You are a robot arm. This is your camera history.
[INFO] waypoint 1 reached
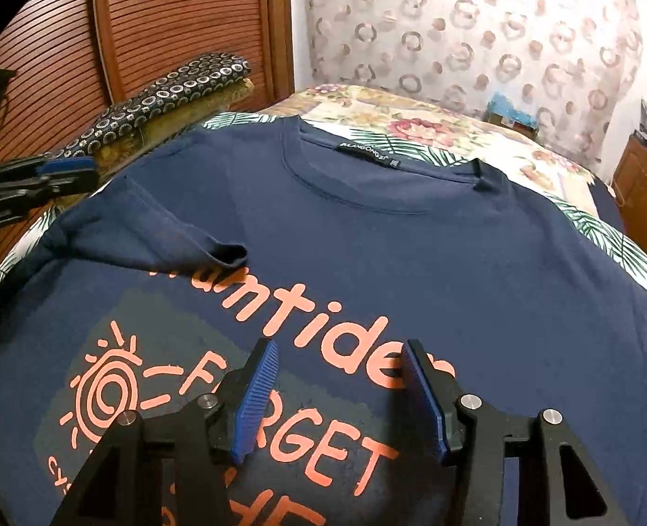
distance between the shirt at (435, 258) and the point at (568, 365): 10cm
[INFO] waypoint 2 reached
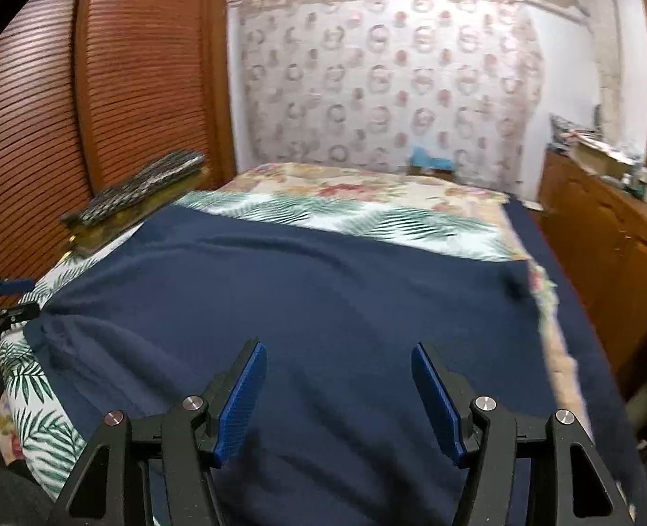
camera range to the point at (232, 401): 8cm
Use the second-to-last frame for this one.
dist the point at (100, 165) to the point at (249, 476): 31cm
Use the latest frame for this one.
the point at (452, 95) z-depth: 159cm
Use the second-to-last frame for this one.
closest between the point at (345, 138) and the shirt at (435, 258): the shirt at (435, 258)
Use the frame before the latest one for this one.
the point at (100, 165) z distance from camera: 23cm
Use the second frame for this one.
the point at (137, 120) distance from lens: 81cm
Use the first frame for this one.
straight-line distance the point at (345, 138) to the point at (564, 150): 187cm
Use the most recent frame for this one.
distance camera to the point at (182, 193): 52cm
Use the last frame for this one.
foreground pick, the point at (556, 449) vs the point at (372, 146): the point at (556, 449)
